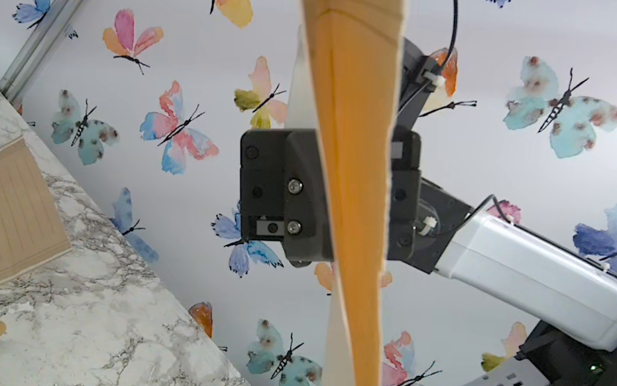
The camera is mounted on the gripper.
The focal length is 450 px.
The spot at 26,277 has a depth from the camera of 0.480 metres.
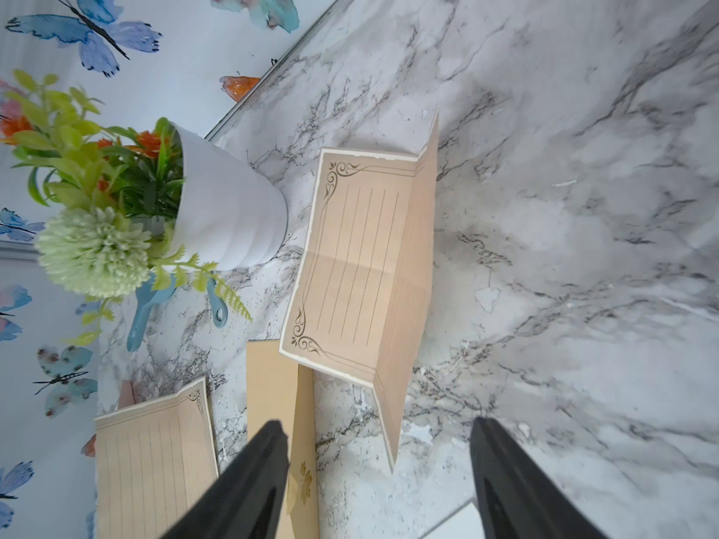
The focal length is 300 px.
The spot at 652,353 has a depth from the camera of 0.150 metres.
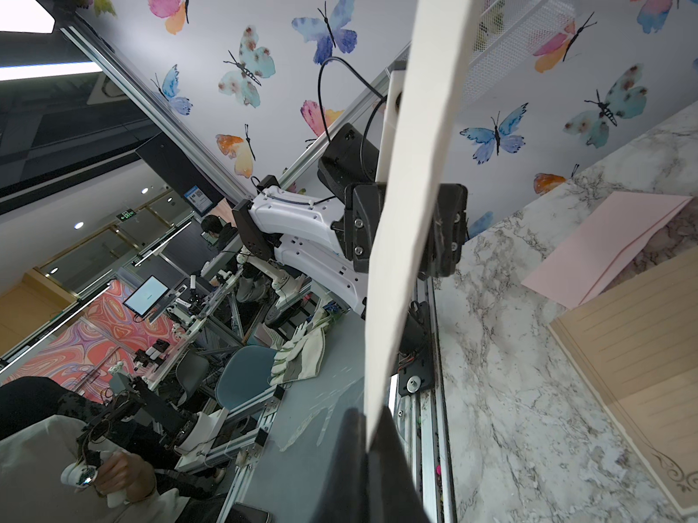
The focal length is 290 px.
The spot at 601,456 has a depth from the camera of 0.290 metres.
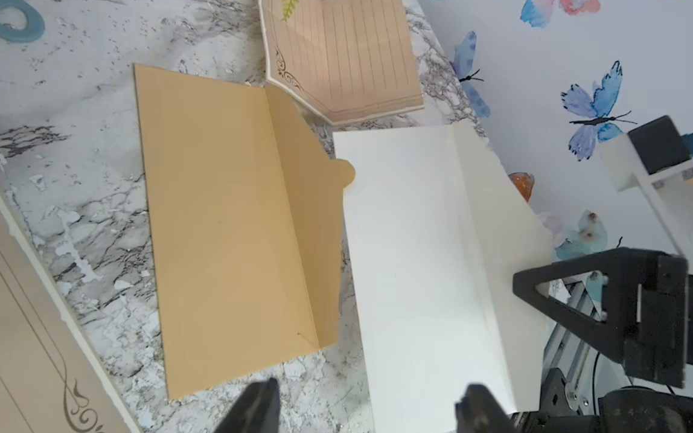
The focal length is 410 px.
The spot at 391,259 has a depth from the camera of 0.305 metres.
